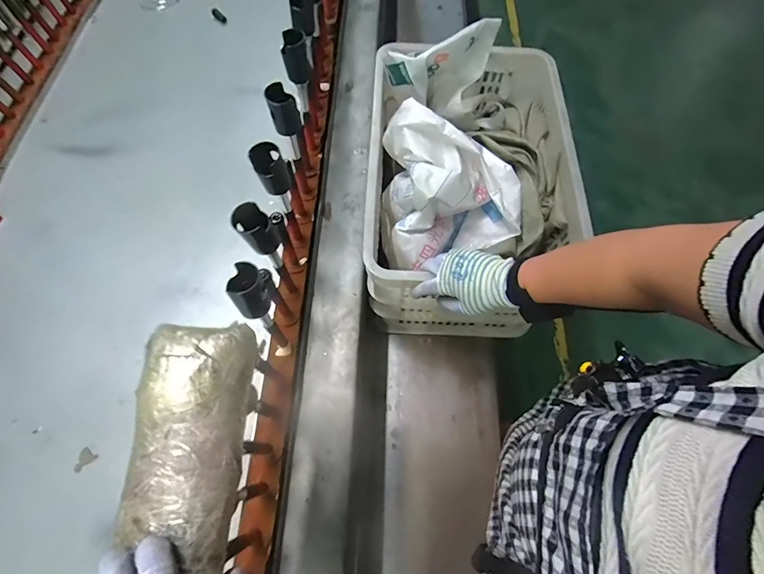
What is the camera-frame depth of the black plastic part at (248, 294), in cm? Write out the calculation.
Opposite edges: (235, 263), (261, 318)
True span parallel to the image plane ≈ 7.3 cm
Apparent span = √((261 − 235)² + (318 − 263)²) = 61 px
Focal length ≈ 390 px
Distance = focal length × true span ÷ apparent span = 390 × 7.3 ÷ 61 = 46.7 cm
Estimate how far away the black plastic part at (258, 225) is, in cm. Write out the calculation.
Opposite edges: (236, 207), (276, 250)
True span parallel to the image plane ≈ 7.7 cm
Apparent span = √((276 − 236)² + (250 − 207)²) = 59 px
Distance = focal length × true span ÷ apparent span = 390 × 7.7 ÷ 59 = 50.9 cm
